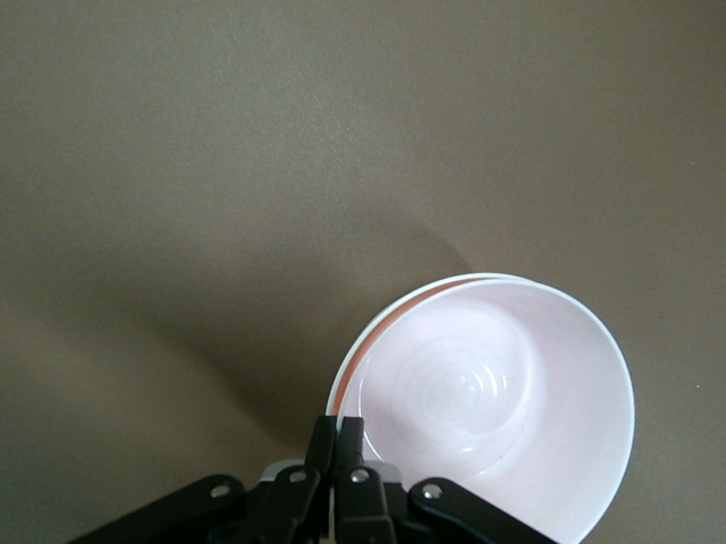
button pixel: Not visible
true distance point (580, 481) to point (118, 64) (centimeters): 24.7
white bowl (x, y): (365, 348)
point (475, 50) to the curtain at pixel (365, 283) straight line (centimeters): Not in this picture
